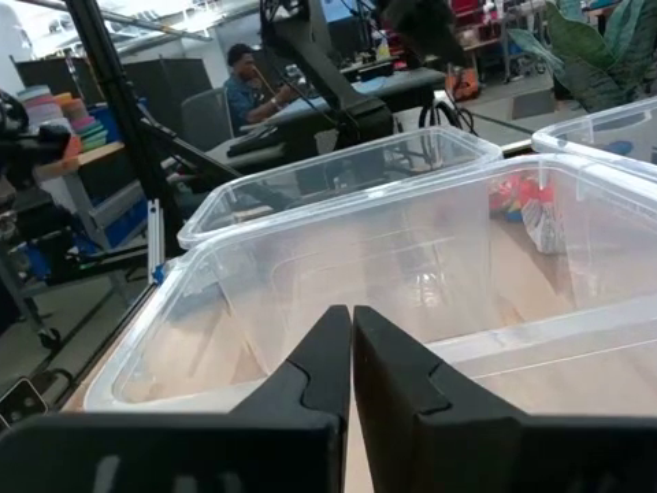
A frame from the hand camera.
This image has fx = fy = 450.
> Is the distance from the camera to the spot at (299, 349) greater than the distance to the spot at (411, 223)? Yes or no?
no
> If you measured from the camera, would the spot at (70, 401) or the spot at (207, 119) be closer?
the spot at (70, 401)
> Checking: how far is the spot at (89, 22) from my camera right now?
26.5 inches
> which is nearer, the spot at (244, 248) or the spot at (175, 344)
the spot at (175, 344)
